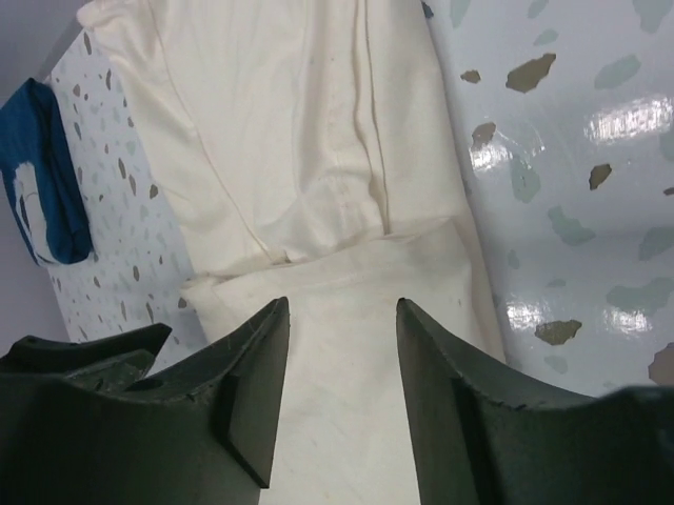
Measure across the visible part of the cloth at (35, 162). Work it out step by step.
Physical size ~ 20.3 cm
Edge pixels: (16, 91), (62, 263)
Size in the image = sqrt((62 - 16)**2 + (263 - 91)**2) = 178 px
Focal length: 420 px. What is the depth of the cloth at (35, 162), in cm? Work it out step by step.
Depth = focal length * physical size / size in the image = 420 * 20.3 / 178 = 47.9 cm
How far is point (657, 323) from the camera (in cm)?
15.5
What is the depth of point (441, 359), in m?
0.090
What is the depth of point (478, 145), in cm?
18.0
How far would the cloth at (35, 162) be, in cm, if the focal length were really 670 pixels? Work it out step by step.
Depth = focal length * physical size / size in the image = 670 * 20.3 / 178 = 76.4 cm
